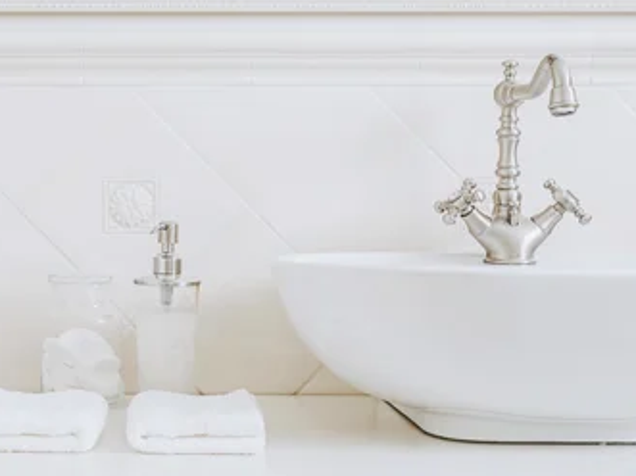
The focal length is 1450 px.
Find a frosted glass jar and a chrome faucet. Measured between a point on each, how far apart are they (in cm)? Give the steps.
Frosted glass jar: pixel (75, 334), depth: about 163.2 cm
Chrome faucet: pixel (508, 192), depth: about 162.9 cm
Difference across the image: about 51.2 cm
Depth difference = 163.2 - 162.9 = 0.3 cm
Straight-line distance = sqrt(difference across the image^2 + depth difference^2) = sqrt(51.2^2 + 0.3^2) = 51.2 cm
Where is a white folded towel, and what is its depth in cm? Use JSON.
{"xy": [35, 423], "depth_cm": 139.4}
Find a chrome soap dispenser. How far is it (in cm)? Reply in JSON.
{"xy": [168, 319], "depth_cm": 163.4}
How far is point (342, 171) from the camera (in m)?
1.758
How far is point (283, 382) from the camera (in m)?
1.750
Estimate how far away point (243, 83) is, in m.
1.758
